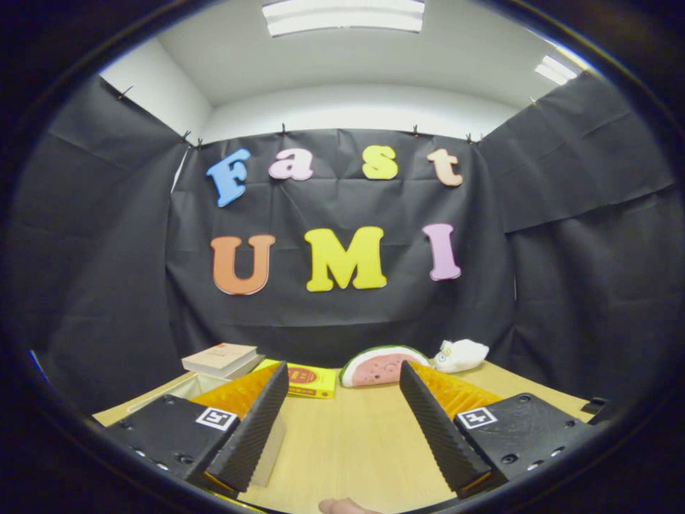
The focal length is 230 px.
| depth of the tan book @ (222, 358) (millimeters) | 615 |
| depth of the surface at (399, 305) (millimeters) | 967 |
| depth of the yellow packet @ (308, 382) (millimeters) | 585 |
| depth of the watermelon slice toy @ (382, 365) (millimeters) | 633 |
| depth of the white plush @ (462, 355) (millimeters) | 617 |
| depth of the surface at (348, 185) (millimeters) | 1064 |
